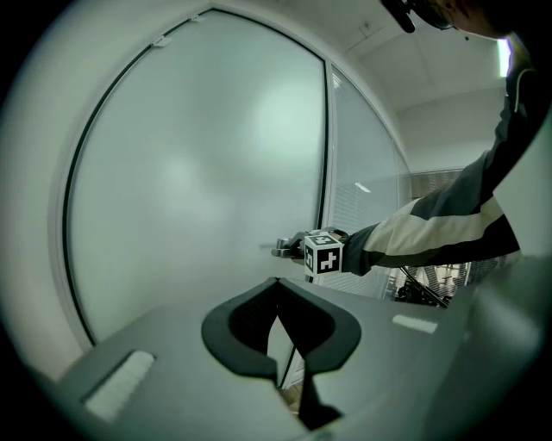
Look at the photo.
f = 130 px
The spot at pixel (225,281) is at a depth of 36.4 cm.
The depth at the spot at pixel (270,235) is 43.1 cm.
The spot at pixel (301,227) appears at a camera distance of 48.6 cm.
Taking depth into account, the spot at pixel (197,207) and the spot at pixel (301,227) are 35.9 cm apart.
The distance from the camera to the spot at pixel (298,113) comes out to 49.1 cm.
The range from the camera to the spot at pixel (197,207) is 33.4 cm.
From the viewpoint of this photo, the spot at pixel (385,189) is 81.0 cm away.
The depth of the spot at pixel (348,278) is 59.9 cm.
